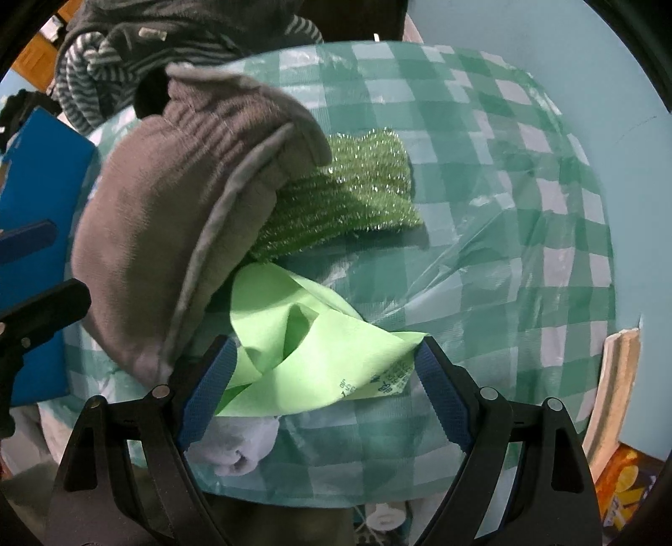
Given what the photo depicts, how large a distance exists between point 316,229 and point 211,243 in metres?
0.058

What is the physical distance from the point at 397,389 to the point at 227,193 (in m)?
0.127

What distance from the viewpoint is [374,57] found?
0.172m

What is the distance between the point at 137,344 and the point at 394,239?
171mm

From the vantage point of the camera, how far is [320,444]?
0.138m

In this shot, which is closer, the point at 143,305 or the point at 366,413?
the point at 143,305

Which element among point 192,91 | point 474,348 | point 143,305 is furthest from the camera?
point 474,348

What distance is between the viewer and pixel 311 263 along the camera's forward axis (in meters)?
0.153

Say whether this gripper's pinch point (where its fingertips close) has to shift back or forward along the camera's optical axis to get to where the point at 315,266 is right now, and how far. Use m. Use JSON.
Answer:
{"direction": "forward", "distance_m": 0.023}

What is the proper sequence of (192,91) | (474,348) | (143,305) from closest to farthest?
(192,91), (143,305), (474,348)

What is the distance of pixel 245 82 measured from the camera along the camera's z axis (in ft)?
0.241

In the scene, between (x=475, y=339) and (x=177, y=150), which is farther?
(x=475, y=339)

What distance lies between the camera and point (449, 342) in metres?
0.137

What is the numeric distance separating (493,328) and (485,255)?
0.150 ft

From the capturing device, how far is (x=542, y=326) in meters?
0.131

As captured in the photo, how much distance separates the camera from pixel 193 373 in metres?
0.079

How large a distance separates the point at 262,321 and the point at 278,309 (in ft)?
0.036

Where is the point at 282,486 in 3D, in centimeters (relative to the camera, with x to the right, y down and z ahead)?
(-3.0, 15.1, 13.5)

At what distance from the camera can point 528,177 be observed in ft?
0.476

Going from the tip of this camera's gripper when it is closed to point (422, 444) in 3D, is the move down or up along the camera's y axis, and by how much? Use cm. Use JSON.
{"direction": "down", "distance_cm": 7.3}

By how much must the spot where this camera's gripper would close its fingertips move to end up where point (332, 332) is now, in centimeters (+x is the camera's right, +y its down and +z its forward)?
(0.3, -0.8, -0.7)

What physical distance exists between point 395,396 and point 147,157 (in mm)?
176

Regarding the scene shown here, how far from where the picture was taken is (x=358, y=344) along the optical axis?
0.113 meters

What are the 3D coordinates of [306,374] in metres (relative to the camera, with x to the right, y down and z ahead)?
(-0.009, 0.048, 0.116)

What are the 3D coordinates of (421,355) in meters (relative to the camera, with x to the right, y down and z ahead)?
(0.043, 0.037, 0.106)

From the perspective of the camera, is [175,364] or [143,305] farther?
[175,364]

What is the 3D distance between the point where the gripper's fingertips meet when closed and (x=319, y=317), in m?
0.014
